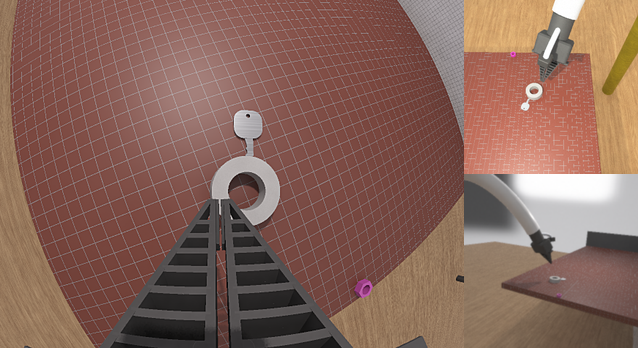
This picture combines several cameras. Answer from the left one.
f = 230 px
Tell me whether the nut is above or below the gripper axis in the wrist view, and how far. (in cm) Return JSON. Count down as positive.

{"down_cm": 16.0}

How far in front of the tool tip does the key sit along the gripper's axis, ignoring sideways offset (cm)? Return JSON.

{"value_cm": 11.2}

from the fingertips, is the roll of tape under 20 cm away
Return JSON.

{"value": true}

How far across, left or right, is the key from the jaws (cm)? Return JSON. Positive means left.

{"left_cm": -2.7}

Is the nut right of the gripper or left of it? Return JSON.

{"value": "right"}

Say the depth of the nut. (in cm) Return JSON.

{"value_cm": 21.8}

